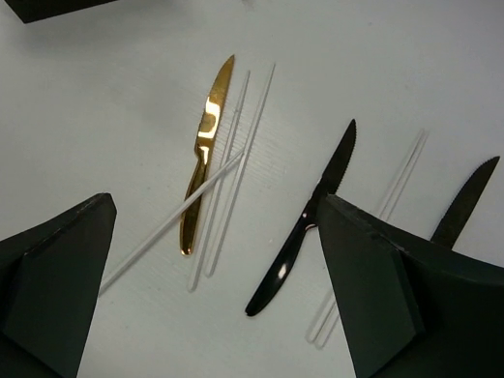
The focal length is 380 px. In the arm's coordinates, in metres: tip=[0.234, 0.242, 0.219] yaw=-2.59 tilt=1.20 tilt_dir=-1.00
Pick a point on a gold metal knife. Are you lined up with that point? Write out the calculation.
Gold metal knife: at (215, 102)
Spot straight below the gripper: (230, 249)
Offset right in the image ~ -0.013 m
Offset up in the image ~ 0.150 m
Image right, in the arm's axes = (cos(yaw), sin(yaw)) = (cos(-2.59), sin(-2.59)) = (-0.852, -0.524)
Image up, in the arm's axes = (-sin(yaw), cos(yaw)) = (0.524, -0.852)
Move = offset right * image right + offset up * image up = -0.013 * (-0.852, -0.524) + 0.150 * (0.524, -0.852) = (0.090, -0.121) m
New position = tip + move = (0.234, 0.242) + (0.090, -0.121) = (0.324, 0.121) m
Length of the move = sqrt(0.090**2 + (-0.121)**2) = 0.151 m
Lined up (within 0.02 m)? 0.151 >= 0.02, so no
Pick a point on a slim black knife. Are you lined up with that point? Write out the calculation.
Slim black knife: at (327, 187)
Spot straight below the gripper: (230, 249)
Offset right in the image ~ 0.094 m
Offset up in the image ~ 0.057 m
Image right, in the arm's axes = (cos(yaw), sin(yaw)) = (cos(-2.59), sin(-2.59)) = (-0.852, -0.524)
Image up, in the arm's axes = (-sin(yaw), cos(yaw)) = (0.524, -0.852)
Move = offset right * image right + offset up * image up = 0.094 * (-0.852, -0.524) + 0.057 * (0.524, -0.852) = (-0.050, -0.098) m
New position = tip + move = (0.234, 0.242) + (-0.050, -0.098) = (0.184, 0.144) m
Length of the move = sqrt((-0.050)**2 + (-0.098)**2) = 0.110 m
Lined up (within 0.02 m)? 0.110 >= 0.02, so no
